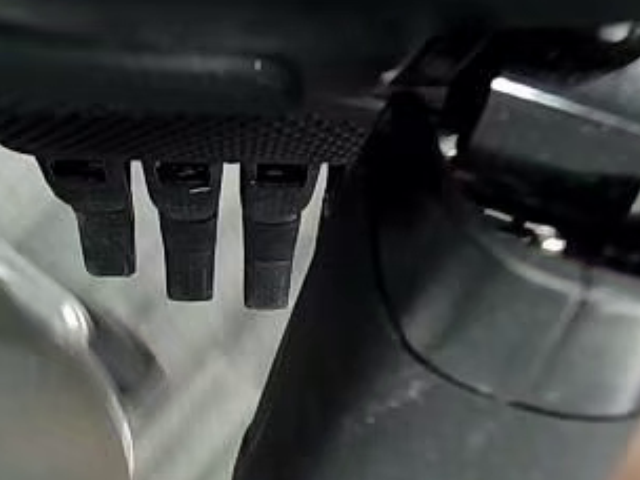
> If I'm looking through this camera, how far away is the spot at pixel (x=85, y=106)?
approx. 2.5 inches
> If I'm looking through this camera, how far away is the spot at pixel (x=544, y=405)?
approx. 2.5 inches
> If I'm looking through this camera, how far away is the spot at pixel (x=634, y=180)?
approx. 2.5 inches
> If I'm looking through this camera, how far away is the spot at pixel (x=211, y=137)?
approx. 3.0 inches
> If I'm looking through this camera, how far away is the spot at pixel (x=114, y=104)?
approx. 2.5 inches
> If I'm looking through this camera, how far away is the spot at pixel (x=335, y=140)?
approx. 2.9 inches
